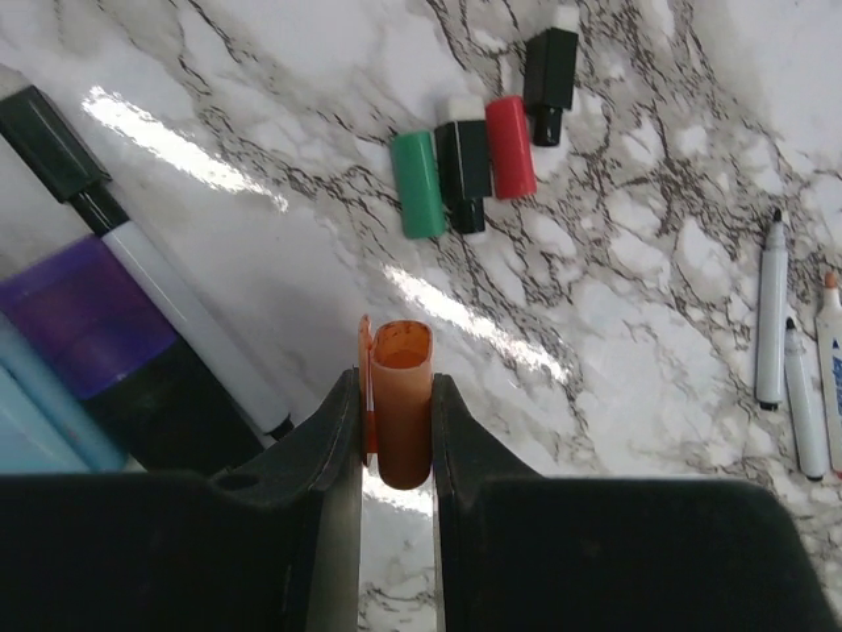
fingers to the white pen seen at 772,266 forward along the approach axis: 76 mm
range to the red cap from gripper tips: 88 mm
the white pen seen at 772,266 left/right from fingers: 154 mm right
